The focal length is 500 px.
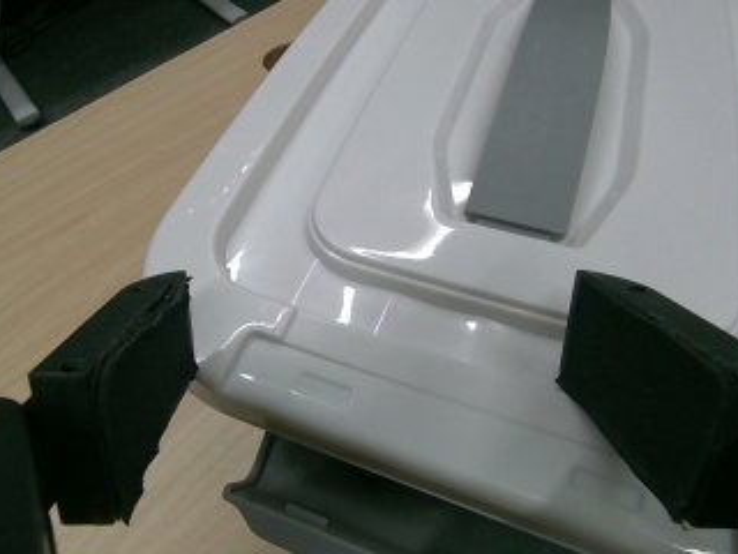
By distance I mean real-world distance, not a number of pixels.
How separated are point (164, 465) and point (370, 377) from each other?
16.7cm

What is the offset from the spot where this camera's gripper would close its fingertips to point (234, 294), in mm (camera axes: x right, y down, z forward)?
(-33, -4, 1)

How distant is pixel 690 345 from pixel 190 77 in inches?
16.64

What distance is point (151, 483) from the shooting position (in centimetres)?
21.7

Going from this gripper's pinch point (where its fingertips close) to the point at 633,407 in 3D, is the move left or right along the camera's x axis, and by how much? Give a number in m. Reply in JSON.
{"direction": "right", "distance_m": 0.040}

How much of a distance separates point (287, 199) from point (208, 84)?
29.7 cm

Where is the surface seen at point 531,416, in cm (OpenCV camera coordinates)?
(3.0, 2.6, 9.5)

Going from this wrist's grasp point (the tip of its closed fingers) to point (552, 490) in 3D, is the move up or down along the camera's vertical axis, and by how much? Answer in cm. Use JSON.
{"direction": "down", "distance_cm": 2.9}

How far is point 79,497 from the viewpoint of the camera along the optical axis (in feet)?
0.216

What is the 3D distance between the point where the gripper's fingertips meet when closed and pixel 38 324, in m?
0.243

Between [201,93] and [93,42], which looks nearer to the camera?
[201,93]

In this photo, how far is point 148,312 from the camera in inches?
3.09

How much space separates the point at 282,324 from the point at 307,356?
0.011 metres

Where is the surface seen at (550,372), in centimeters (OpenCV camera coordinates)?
(3.7, 2.0, 10.6)

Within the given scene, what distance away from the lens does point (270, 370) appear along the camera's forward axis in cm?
10.0

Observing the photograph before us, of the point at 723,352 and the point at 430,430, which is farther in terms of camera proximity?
the point at 430,430

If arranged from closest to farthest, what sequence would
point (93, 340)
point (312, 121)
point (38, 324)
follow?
point (93, 340)
point (312, 121)
point (38, 324)

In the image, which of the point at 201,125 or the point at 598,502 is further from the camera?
the point at 201,125

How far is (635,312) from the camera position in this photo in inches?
3.22

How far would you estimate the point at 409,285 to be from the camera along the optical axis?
12.4 cm

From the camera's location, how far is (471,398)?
97 millimetres

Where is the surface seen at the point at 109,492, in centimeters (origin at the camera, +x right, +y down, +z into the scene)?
(-3.5, 2.9, 6.6)

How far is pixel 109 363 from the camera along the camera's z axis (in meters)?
0.065

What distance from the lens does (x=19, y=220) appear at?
1.033 feet

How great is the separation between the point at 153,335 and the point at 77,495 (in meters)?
0.024

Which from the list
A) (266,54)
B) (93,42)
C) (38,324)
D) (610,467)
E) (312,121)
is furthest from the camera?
(93,42)
